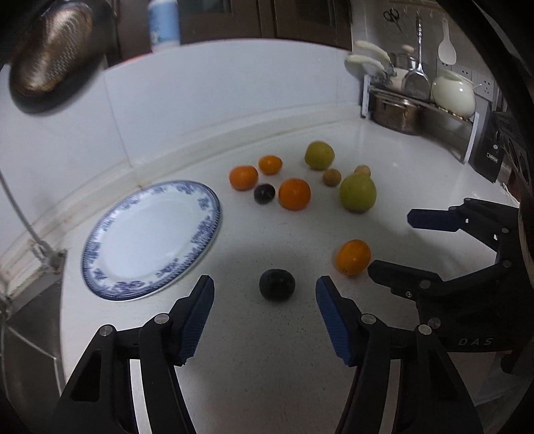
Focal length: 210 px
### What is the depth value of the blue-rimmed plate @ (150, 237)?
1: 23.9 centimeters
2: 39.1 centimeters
1

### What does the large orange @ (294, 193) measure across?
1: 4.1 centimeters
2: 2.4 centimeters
1

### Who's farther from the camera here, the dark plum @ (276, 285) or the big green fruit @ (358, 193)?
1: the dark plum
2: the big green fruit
2

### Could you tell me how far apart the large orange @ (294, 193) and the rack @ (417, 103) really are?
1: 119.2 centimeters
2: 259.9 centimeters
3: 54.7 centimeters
3

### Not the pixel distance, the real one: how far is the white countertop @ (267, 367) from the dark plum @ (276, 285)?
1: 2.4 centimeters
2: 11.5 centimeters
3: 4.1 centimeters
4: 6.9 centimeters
4

